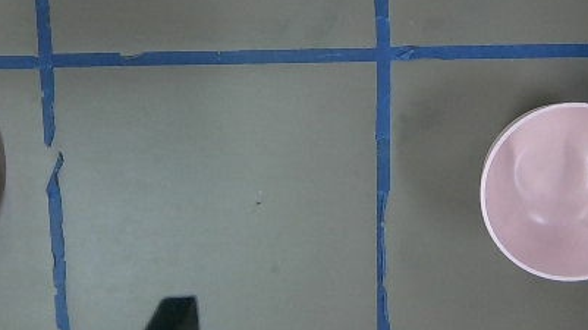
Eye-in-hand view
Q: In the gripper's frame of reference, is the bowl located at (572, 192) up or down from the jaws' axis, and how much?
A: 7.0 centimeters down
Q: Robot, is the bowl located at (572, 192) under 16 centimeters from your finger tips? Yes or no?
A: no
